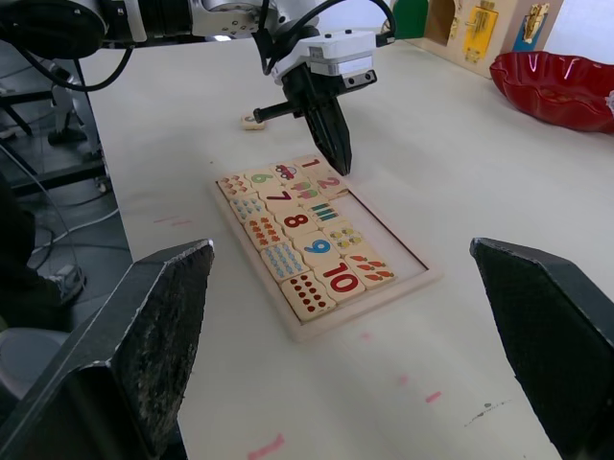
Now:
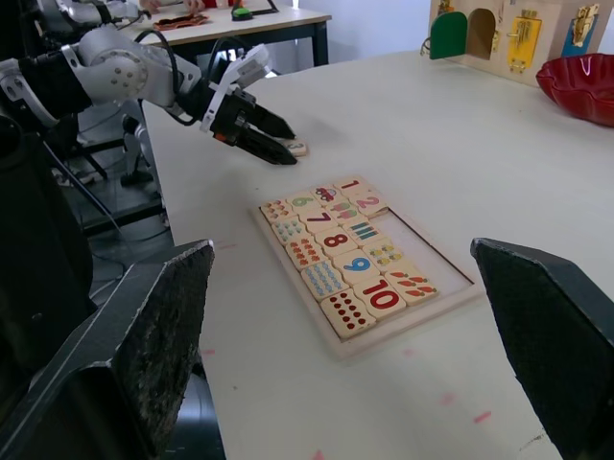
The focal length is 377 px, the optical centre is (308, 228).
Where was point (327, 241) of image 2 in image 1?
[287, 221]
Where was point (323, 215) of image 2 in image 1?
[283, 193]
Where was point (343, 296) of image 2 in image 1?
[304, 278]
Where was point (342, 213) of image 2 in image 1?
[302, 192]
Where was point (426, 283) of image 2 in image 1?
[384, 267]
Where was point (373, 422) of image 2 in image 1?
[333, 404]
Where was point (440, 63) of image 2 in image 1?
[399, 44]
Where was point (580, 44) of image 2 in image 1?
[530, 41]
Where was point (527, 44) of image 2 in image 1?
[483, 35]
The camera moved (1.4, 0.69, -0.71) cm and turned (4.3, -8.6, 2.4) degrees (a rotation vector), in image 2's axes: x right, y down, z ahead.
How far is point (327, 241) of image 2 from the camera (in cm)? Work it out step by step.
In image 1: (287, 221)
Lens distortion: small
With the camera's turn undone = (287, 221) rotated by (-4.3, 8.6, -2.4) degrees = (344, 249)
Shift in x = 344 − 327 = 17 px
Pixels from centre = 344 − 308 = 36 px
Depth = (focal length × move right − pixels from centre × move ahead) / shift = (377 × 1.4 − 36 × (-0.71)) / 17 = (527.8 − (-25.56)) / 17 = 553.36 / 17 = 32.6 cm
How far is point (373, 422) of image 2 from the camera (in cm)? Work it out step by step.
In image 1: (333, 404)
Lens distortion: small
With the camera's turn undone = (333, 404) rotated by (-4.3, 8.6, -2.4) degrees = (402, 442)
Shift in x = 402 − 373 = 29 px
Pixels from centre = 402 − 308 = 94 px
Depth = (focal length × move right − pixels from centre × move ahead) / shift = (377 × 1.4 − 94 × (-0.71)) / 29 = (527.8 − (-66.74)) / 29 = 594.54 / 29 = 20.5 cm
